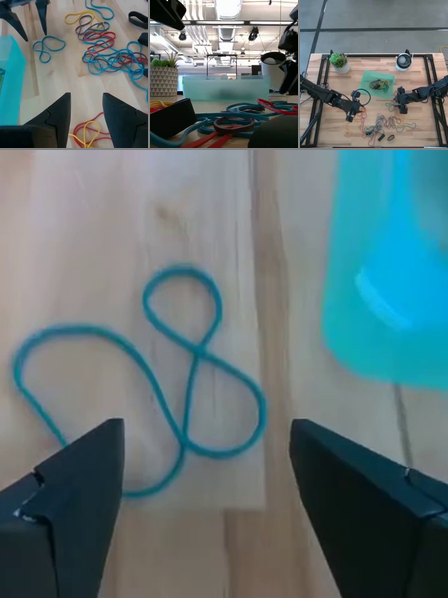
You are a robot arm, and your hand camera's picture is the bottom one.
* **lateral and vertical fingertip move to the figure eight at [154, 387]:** 1.8 cm left, then 0.5 cm up.
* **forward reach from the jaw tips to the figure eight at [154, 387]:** 2.5 cm.
